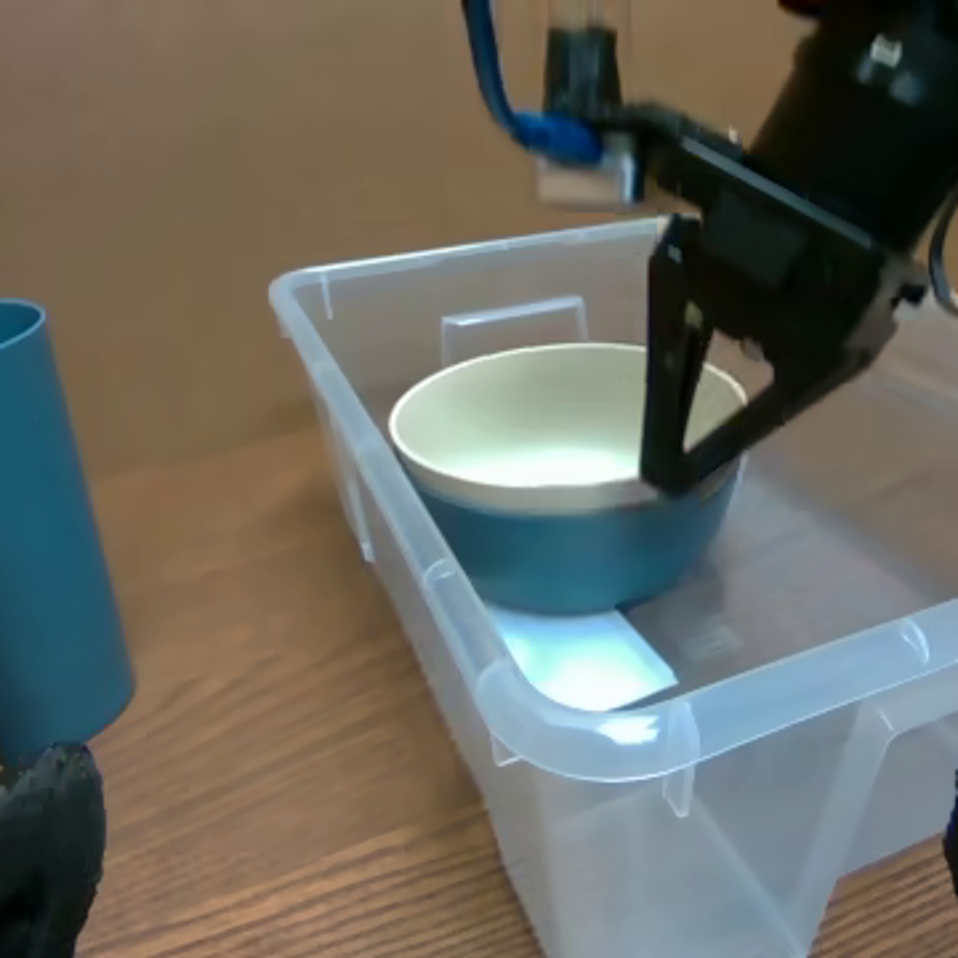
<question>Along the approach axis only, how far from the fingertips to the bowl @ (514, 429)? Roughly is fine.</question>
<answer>The bowl @ (514, 429) is 36 centimeters ahead.</answer>
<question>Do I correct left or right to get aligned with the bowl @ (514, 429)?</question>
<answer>Looks like left.</answer>
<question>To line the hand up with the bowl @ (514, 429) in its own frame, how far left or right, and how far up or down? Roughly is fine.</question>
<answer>It's 1 centimeter to the left and 11 centimeters down in the gripper's frame.</answer>
